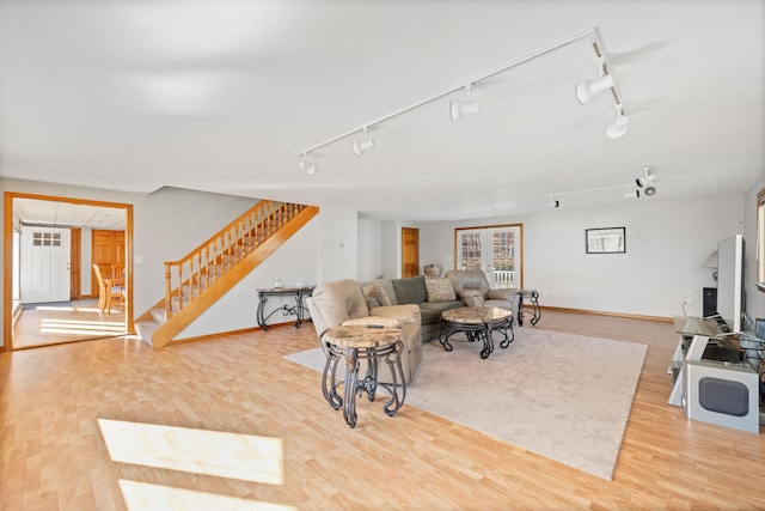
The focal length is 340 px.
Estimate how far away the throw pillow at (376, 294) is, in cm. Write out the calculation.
Edge pixels: (362, 287), (391, 304)
Real span ≈ 42.8 cm
Span in the image = √((391 − 362)² + (304 − 287)²) = 34 px
Distance from the camera = focal length × real span ÷ span in the image = 340 × 42.8 ÷ 34 = 428.0 cm
